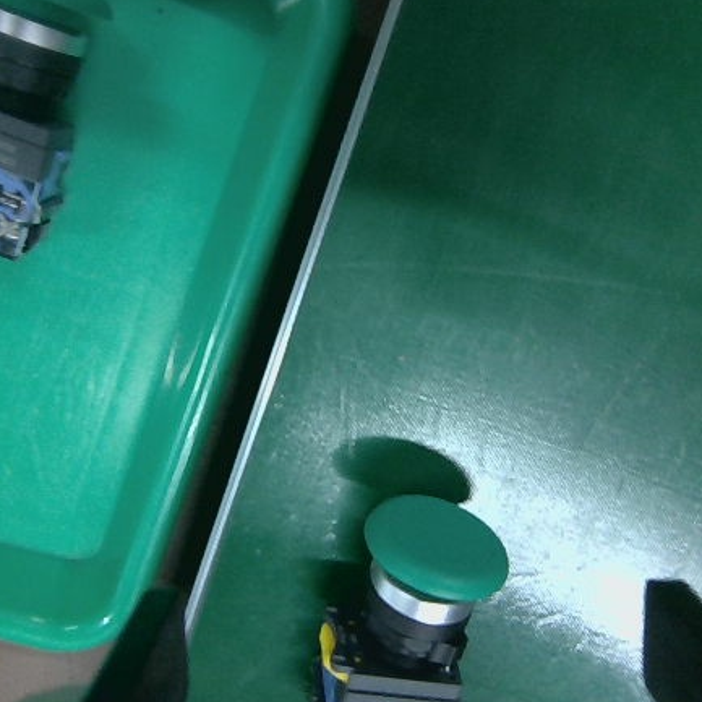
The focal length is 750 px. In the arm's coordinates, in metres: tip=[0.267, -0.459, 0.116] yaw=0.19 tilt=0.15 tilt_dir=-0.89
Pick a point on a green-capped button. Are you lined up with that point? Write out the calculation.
Green-capped button: pixel (432, 543)
Going straight down, the gripper lands at: (385, 502)
Offset right in the image ≈ 0.011 m
Offset up in the image ≈ -0.009 m
Image right, in the arm's axes = (cos(yaw), sin(yaw)) = (cos(0.19), sin(0.19)) = (0.982, 0.189)
Image up, in the arm's axes = (-sin(yaw), cos(yaw)) = (-0.189, 0.982)
Move = offset right * image right + offset up * image up = 0.011 * (0.982, 0.189) + (-0.009) * (-0.189, 0.982) = (0.013, -0.007) m
Goal = tip + move = (0.267, -0.459) + (0.013, -0.007) = (0.280, -0.466) m
Distance to move = sqrt(0.013^2 + (-0.007)^2) = 0.015 m
Lined up (within 0.02 m)? 0.015 < 0.02, so yes
